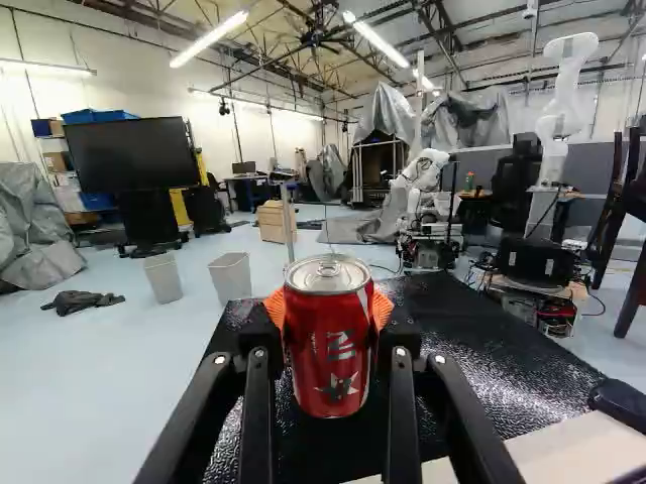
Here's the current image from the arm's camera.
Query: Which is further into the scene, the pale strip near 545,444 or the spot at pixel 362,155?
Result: spot at pixel 362,155
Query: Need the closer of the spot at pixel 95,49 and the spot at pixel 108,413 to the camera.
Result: spot at pixel 108,413
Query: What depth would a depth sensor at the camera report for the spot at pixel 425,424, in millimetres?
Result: 226
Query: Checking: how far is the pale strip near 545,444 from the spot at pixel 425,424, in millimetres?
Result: 98
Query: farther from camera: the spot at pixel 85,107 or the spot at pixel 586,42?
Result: spot at pixel 85,107
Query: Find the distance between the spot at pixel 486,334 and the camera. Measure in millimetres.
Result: 337
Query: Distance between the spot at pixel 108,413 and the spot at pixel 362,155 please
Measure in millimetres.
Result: 5184
